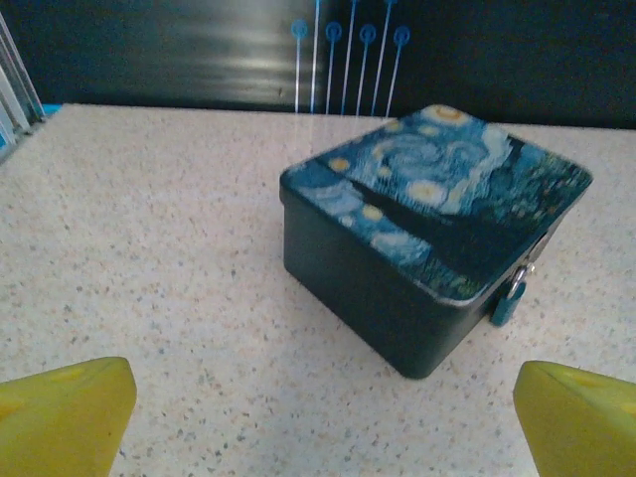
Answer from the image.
the swirl-painted tin at x=428, y=228 z distance from camera ... 20cm.
the padlock at x=507, y=299 depth from viewpoint ... 23cm.
estimated depth of pixel x=420, y=335 ... 19cm.
depth at pixel x=446, y=257 ... 19cm.
3D dist the swirl-painted tin at x=428, y=228 to the padlock at x=507, y=299 ... 8cm.
nearest to cam (pixel x=418, y=279|pixel x=309, y=73) ... Pixel x=418, y=279.
pixel x=399, y=233 camera depth ... 20cm.
